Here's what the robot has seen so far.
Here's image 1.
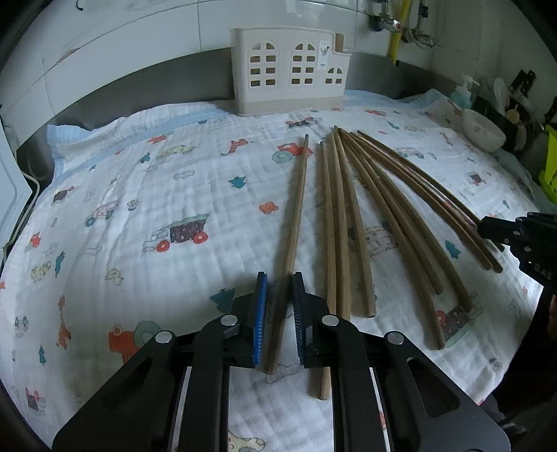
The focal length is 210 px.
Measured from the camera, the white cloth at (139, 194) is 18.1 cm away.
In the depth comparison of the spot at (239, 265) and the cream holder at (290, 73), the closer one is the spot at (239, 265).
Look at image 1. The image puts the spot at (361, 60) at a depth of 34.5 cm.
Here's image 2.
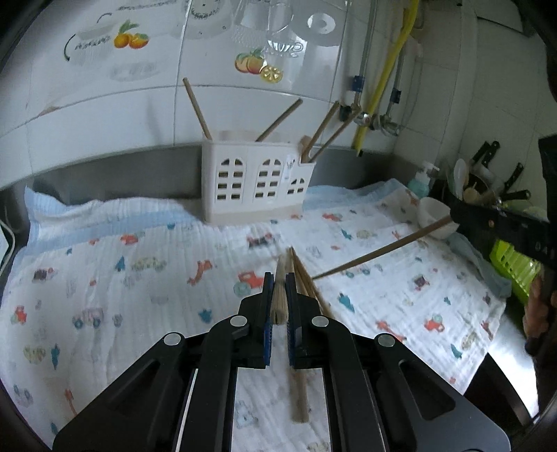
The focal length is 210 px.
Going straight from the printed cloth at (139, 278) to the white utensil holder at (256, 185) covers 21.9 cm.
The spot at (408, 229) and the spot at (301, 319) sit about 46.0 cm from each other.
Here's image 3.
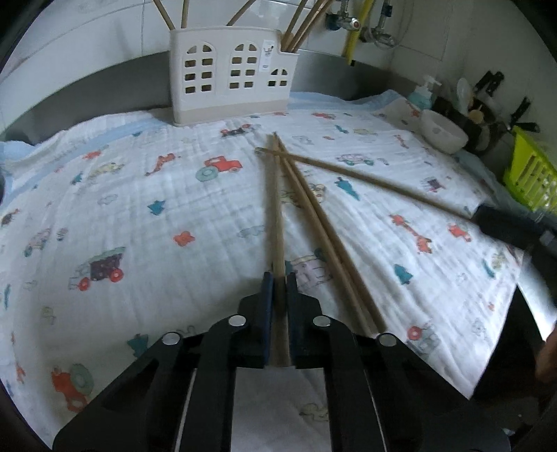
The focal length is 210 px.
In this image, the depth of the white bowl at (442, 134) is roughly 31.4 cm.
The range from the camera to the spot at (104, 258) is 11.5 cm.
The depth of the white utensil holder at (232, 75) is 23.2 cm.
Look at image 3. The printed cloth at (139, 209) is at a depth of 15.0 cm.
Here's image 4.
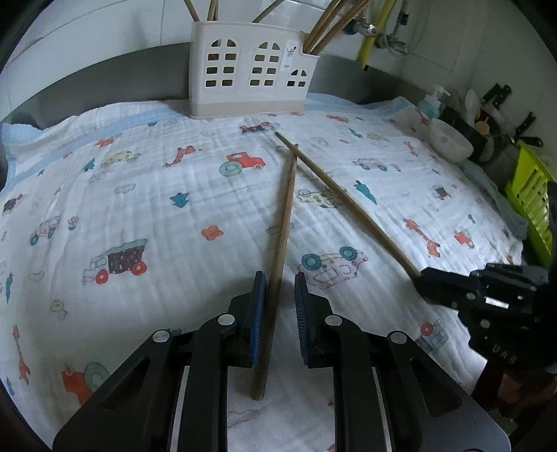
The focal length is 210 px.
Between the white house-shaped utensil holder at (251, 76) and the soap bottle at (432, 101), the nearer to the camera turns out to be the white house-shaped utensil holder.
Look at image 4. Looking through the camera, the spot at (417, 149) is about 33.6 cm away.
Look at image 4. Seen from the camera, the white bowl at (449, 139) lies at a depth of 31.7 cm.
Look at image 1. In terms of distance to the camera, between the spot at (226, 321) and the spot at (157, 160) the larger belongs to the spot at (157, 160).
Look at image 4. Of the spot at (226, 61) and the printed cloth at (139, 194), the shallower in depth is the printed cloth at (139, 194).
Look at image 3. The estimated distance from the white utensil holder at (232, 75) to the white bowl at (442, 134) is 40.4 cm.
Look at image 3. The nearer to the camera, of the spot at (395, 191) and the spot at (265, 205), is the spot at (265, 205).
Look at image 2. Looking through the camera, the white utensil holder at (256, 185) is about 32.8 cm away.
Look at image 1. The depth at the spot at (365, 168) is 20.0 cm.
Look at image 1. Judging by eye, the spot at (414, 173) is 19.6 cm from the camera.
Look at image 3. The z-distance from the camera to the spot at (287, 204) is 17.2 cm.
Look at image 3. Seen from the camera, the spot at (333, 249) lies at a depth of 14.5 cm.
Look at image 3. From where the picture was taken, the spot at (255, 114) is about 29.7 cm away.
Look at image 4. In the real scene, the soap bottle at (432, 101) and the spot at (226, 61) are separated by 50.4 cm, point to point.
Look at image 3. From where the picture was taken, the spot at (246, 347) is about 6.9 cm away.
